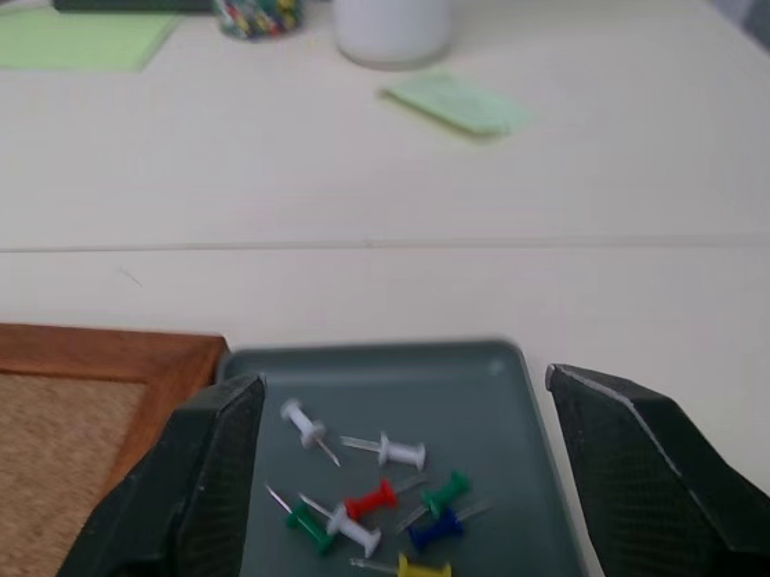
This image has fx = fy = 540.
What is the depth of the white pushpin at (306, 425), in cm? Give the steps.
True size: about 2.6 cm
Edges: (287, 400), (335, 464)
Size in the image = sqrt((335 - 287)^2 + (464 - 400)^2) = 80 px
Depth = focal length * true size / size in the image = 540 * 2.6 / 80 = 17.6 cm
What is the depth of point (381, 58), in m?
0.35
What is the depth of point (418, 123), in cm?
30.8
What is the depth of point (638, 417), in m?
0.07
